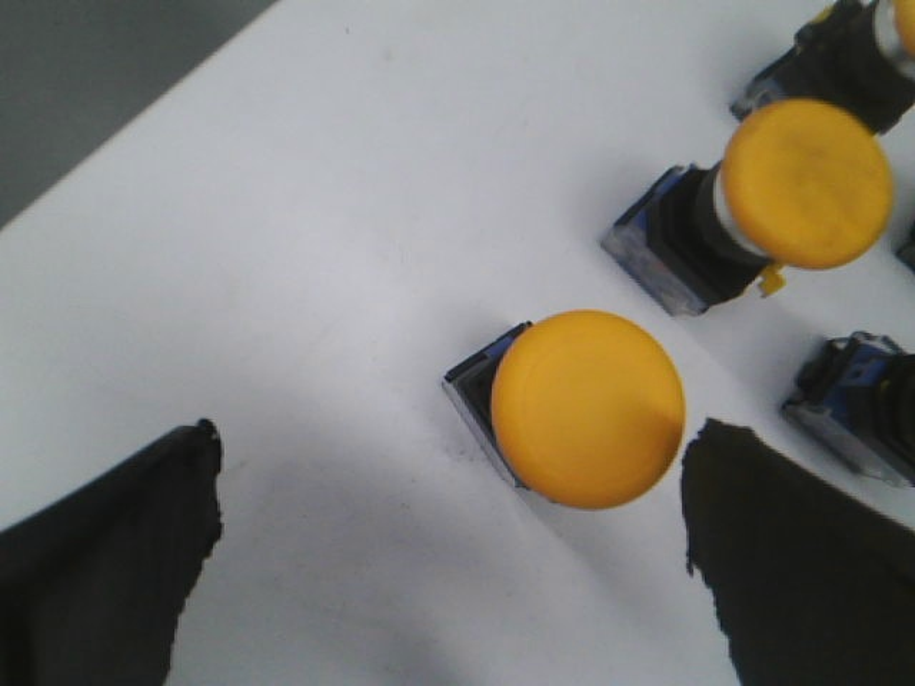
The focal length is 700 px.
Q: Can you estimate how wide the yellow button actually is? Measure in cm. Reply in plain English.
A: Side to side, the width of the yellow button is about 3.8 cm.
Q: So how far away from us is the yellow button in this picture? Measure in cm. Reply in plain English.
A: Along the camera's viewing axis, the yellow button is 13.5 cm out.
